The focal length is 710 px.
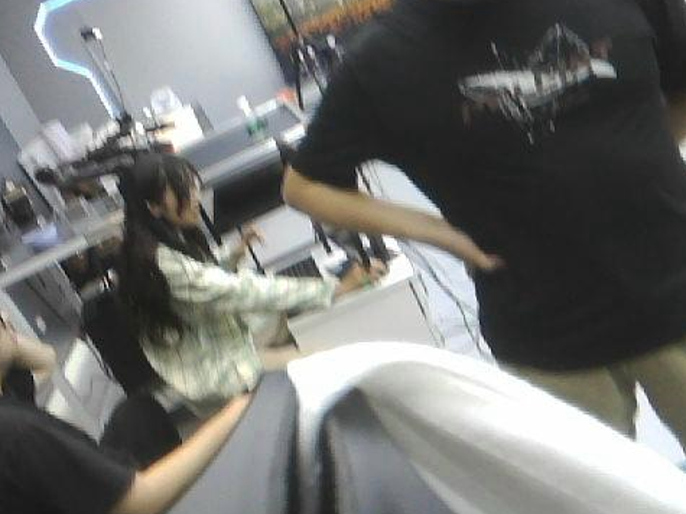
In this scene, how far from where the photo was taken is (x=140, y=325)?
2.265 m

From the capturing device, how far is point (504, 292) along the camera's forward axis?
1.044 m

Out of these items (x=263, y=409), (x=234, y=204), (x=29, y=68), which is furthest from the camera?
(x=29, y=68)

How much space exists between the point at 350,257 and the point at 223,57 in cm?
360.2

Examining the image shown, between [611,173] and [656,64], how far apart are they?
137 mm

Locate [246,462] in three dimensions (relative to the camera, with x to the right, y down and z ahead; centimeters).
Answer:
(-1.2, 2.5, 8.7)

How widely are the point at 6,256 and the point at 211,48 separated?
3.060m

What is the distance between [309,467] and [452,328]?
2.925 metres

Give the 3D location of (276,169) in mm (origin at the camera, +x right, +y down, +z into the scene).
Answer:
(-257, -340, 2744)

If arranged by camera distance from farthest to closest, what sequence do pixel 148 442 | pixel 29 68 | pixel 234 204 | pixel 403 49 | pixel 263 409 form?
1. pixel 29 68
2. pixel 234 204
3. pixel 148 442
4. pixel 403 49
5. pixel 263 409

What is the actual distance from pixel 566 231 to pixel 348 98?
32.9 centimetres

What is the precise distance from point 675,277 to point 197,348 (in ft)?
5.258

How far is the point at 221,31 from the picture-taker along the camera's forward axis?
17.810ft

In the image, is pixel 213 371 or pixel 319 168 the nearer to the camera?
pixel 319 168

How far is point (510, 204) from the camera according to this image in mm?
926

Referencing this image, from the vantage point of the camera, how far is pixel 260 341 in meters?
2.327

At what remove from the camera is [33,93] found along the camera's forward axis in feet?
18.247

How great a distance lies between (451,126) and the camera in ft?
2.891

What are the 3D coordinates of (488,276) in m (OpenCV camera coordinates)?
(0.209, 0.028, 1.043)

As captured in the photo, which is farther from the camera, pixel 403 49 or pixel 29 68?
pixel 29 68

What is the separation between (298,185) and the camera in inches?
39.89

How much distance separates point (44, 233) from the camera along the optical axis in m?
3.031

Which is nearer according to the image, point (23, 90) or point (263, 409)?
point (263, 409)
